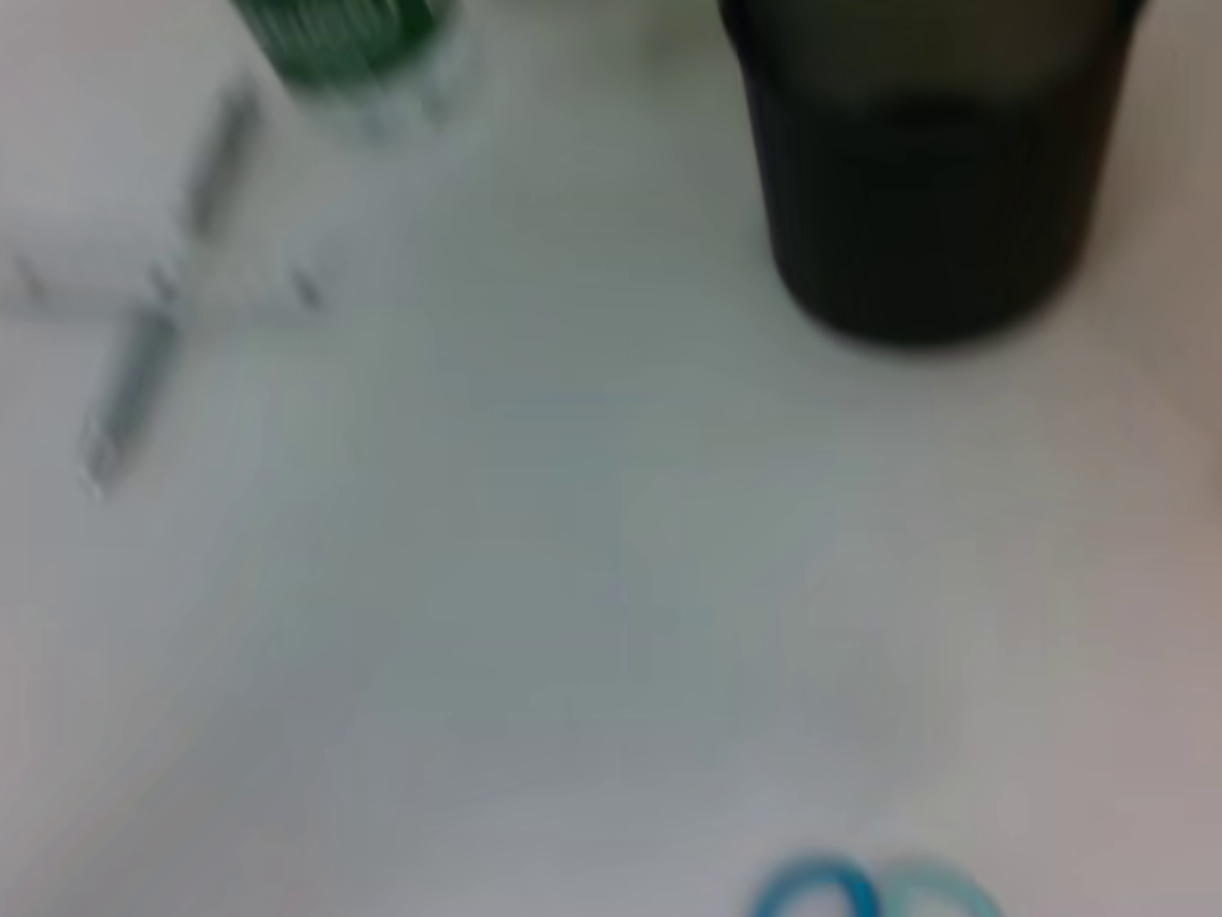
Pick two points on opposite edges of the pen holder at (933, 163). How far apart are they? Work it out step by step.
Real span ≈ 7.2 cm
Opposite edges: (753, 129), (1108, 129)
Span in pixels = 1108 - 753 = 355 px
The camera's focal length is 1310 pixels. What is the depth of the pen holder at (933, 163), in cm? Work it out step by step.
Distance from the camera = focal length × real span / span in pixels = 1310 × 7.2 / 355 = 26.6 cm
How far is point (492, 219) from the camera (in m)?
0.38
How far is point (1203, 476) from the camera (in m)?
0.30
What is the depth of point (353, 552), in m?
0.34
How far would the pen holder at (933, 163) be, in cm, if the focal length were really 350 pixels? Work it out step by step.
Distance from the camera = focal length × real span / span in pixels = 350 × 7.2 / 355 = 7.1 cm
